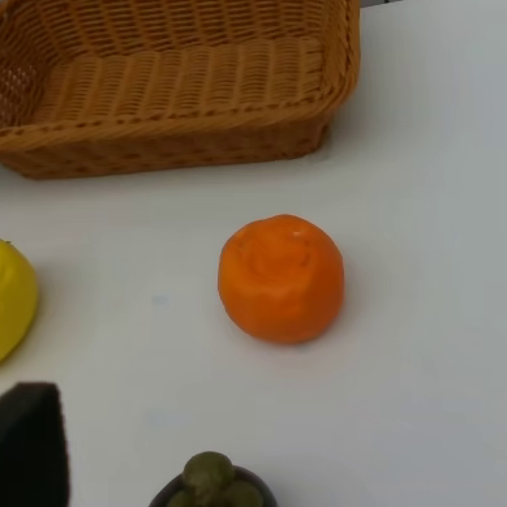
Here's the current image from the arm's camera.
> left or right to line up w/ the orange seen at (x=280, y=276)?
Relative to my fingers, the orange seen at (x=280, y=276) is on my left.
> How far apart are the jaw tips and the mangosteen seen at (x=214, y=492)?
The distance separating the mangosteen seen at (x=214, y=492) from the fingertips is 238 millimetres.
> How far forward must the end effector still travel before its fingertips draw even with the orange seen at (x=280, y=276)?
To be level with the orange seen at (x=280, y=276), the gripper must still advance 274 millimetres.
